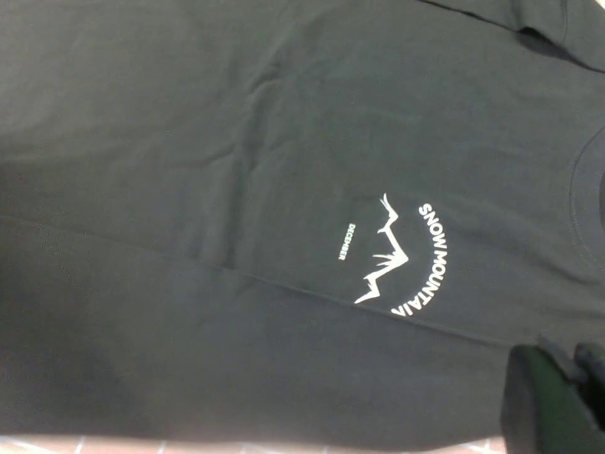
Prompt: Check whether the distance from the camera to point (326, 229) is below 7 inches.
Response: No.

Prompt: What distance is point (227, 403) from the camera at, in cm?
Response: Roughly 36.3 centimeters from the viewpoint.

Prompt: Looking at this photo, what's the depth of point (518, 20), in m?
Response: Approximately 0.464 meters.

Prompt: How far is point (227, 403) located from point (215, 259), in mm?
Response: Estimated: 96 millimeters.

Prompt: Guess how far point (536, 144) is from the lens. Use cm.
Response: Maybe 42.1 centimeters.

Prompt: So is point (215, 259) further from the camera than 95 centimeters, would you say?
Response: No.

